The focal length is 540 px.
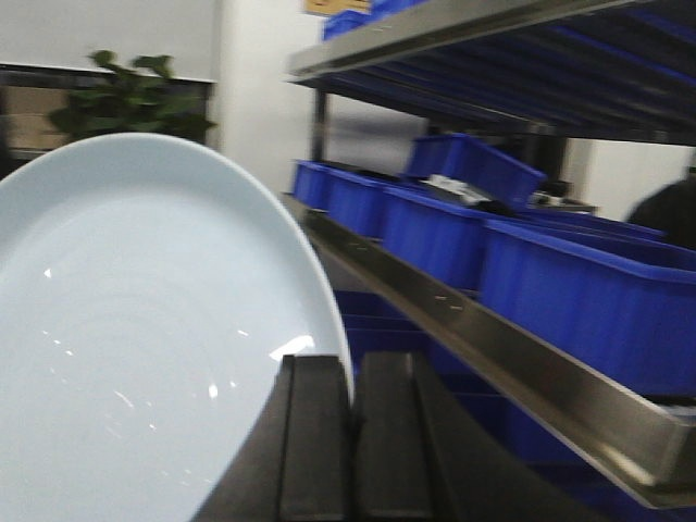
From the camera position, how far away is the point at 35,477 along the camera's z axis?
0.588 ft

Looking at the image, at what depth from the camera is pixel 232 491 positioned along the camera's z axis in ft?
0.239

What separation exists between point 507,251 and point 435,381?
85.5cm

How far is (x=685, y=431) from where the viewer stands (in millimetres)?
555

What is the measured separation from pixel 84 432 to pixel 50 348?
3.2 cm

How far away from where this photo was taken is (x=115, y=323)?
0.624ft

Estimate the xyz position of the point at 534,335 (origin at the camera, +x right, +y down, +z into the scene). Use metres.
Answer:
(0.274, 0.135, 0.782)

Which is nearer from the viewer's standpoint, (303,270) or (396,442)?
(396,442)

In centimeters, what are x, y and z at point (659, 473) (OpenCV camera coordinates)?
(33.8, 24.9, 58.2)

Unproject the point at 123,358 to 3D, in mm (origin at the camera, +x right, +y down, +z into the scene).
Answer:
(-77, 40, 187)

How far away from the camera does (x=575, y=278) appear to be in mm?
765

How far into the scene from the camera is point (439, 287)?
1012 millimetres

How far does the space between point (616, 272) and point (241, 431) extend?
651mm

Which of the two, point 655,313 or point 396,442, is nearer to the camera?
point 396,442

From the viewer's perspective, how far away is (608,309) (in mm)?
707

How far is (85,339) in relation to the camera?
191mm

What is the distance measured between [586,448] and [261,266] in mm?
625

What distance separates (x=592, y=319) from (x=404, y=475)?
73.1 centimetres

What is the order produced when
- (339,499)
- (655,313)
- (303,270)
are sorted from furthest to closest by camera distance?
(655,313) > (303,270) > (339,499)

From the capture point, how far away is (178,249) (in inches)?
7.60

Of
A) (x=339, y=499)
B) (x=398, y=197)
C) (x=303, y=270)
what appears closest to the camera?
(x=339, y=499)

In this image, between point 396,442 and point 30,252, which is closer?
point 396,442

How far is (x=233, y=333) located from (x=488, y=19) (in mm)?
919
